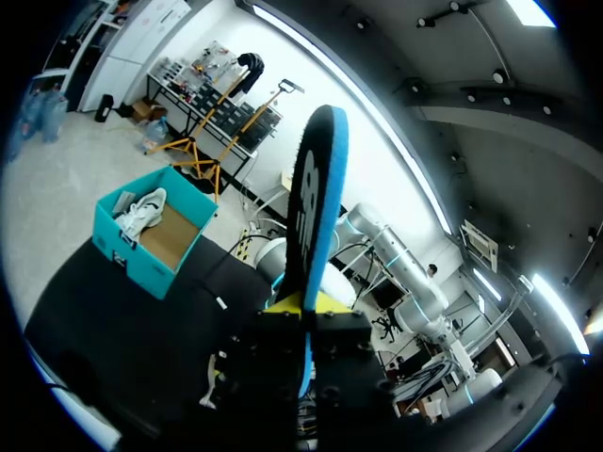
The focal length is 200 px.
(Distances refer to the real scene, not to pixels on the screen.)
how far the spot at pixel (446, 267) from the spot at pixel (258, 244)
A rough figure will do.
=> 5.3 metres
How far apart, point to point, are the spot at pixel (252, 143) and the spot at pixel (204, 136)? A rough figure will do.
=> 1.0 metres
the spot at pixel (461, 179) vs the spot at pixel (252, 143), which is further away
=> the spot at pixel (461, 179)
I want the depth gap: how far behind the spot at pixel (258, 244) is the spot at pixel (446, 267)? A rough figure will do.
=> 2.1 metres
